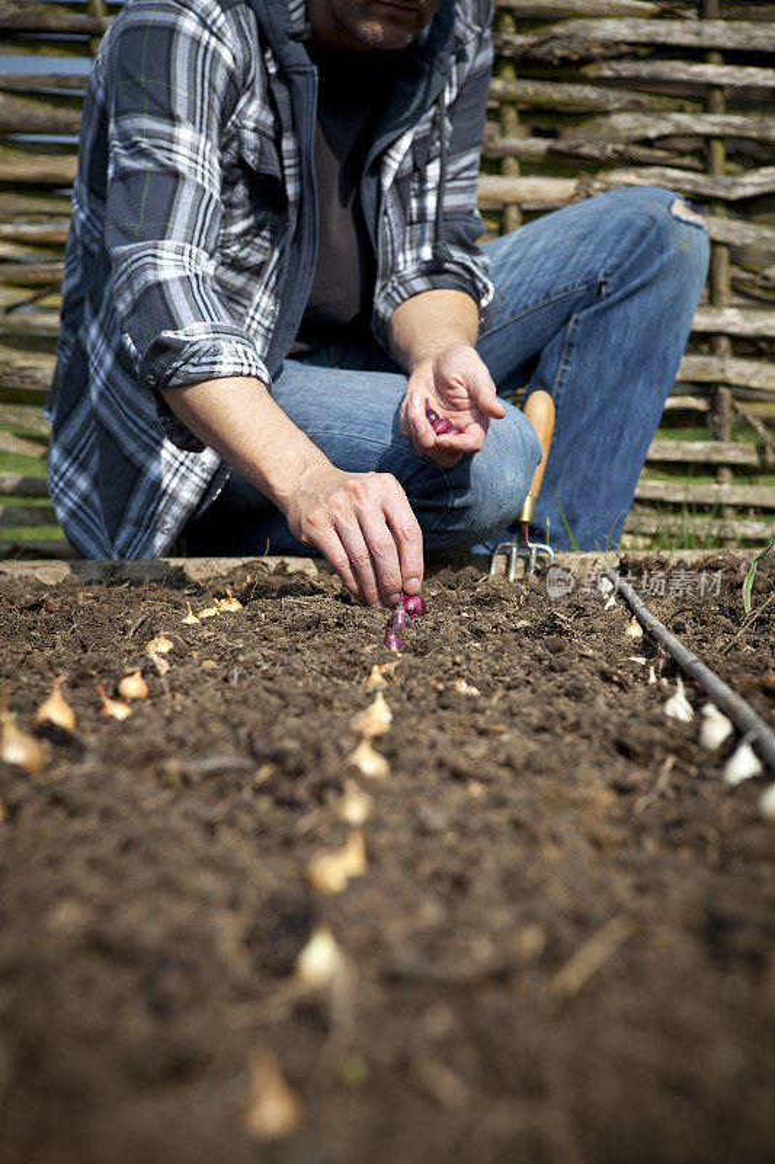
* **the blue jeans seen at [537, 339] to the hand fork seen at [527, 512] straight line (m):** 0.30
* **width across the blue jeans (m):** 0.41
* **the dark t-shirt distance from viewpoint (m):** 1.28
